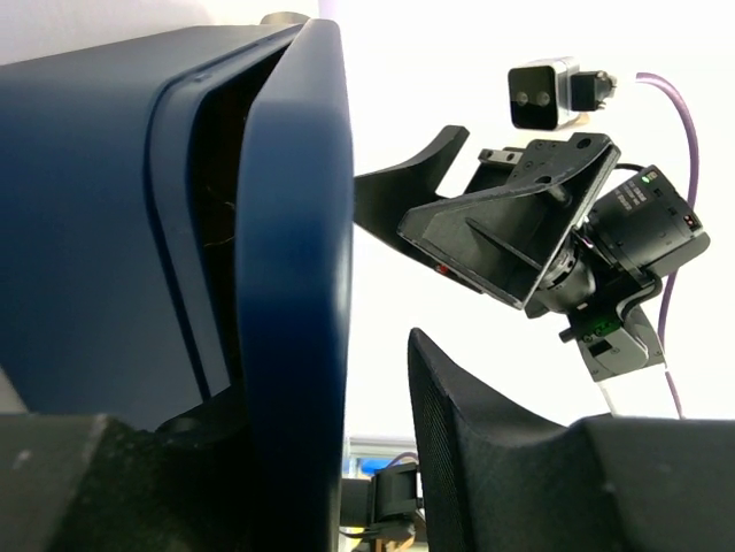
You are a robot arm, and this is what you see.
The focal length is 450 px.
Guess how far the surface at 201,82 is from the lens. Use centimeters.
9.5 cm
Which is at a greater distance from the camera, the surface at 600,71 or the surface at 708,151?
the surface at 708,151
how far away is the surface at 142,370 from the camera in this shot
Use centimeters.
10.8 cm
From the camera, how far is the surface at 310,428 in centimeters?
6.7 cm
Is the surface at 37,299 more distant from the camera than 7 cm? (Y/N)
Y
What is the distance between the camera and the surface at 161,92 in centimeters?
8.6 cm
